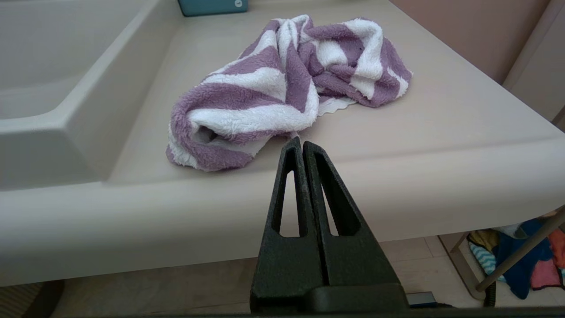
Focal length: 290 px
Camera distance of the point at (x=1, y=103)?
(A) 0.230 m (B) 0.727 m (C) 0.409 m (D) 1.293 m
(C)
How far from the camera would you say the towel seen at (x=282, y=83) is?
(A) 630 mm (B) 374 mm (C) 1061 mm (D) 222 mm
(D)
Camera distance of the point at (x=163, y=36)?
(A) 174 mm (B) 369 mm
(B)
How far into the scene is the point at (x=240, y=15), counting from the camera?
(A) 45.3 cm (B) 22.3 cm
(A)
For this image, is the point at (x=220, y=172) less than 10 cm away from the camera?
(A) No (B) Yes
(A)
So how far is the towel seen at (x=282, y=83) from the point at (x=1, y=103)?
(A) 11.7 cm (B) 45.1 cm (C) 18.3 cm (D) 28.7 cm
(B)
